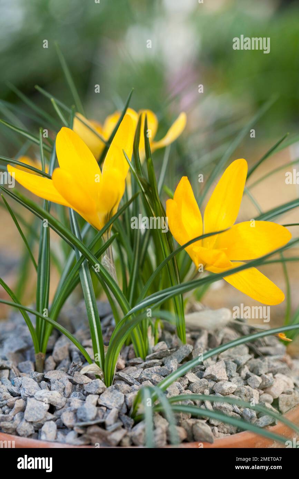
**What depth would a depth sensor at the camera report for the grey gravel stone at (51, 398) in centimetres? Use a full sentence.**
The camera's distance to the grey gravel stone at (51, 398) comes out to 23.8 centimeters.

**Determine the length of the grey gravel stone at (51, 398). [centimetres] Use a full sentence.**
The maximum extent of the grey gravel stone at (51, 398) is roughly 1.1 centimeters.

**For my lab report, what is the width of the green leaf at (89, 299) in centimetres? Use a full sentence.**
From the image, the width of the green leaf at (89, 299) is estimated at 0.3 centimeters.

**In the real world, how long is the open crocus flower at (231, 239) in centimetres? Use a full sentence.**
The overall length of the open crocus flower at (231, 239) works out to 5.7 centimeters.

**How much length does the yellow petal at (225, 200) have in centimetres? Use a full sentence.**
A ruler laid along the yellow petal at (225, 200) would read about 3.5 centimeters.

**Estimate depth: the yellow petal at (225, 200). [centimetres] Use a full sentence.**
The depth of the yellow petal at (225, 200) is 24.2 centimeters.

